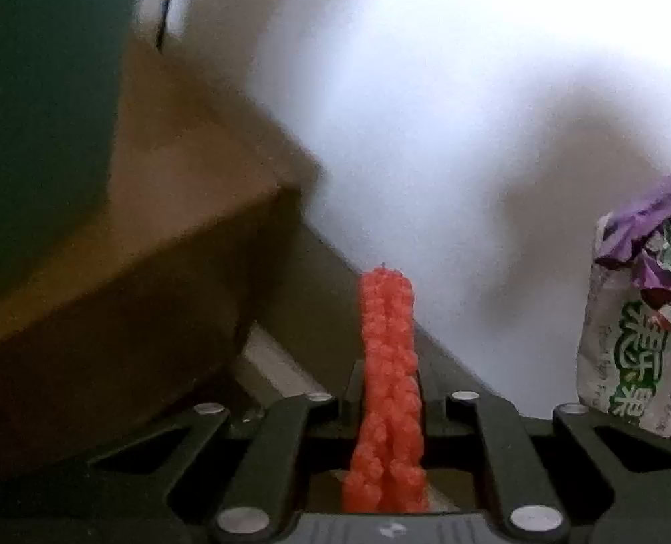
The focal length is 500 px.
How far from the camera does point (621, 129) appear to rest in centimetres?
31.2

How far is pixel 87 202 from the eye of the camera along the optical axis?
1.159 ft

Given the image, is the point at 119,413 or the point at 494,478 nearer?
the point at 494,478

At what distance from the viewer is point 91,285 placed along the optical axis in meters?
0.352

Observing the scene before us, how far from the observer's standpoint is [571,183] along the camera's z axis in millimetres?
362

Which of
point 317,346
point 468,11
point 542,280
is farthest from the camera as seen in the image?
point 317,346

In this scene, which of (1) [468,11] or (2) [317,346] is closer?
(1) [468,11]

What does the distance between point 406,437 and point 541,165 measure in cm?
34.1

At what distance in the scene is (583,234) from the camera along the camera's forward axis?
375 mm

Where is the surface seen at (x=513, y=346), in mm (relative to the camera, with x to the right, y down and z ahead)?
(180, 77, 481)

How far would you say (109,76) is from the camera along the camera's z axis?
277 mm

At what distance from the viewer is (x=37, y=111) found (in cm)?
22.9

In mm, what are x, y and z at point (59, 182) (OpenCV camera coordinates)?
(-187, -58, 294)

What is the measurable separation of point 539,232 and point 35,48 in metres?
0.395

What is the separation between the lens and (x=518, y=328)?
1.533 ft

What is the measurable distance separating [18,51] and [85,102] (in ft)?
0.270

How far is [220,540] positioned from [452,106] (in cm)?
39.9

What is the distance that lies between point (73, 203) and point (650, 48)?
429 mm

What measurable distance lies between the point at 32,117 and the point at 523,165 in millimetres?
359

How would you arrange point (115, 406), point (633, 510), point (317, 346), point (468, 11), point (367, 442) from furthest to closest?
point (317, 346) > point (115, 406) > point (468, 11) > point (367, 442) > point (633, 510)

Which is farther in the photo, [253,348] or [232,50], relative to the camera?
[253,348]

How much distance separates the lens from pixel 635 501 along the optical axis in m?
0.059

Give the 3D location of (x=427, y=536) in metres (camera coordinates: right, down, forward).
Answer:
(0.012, 0.036, 0.060)
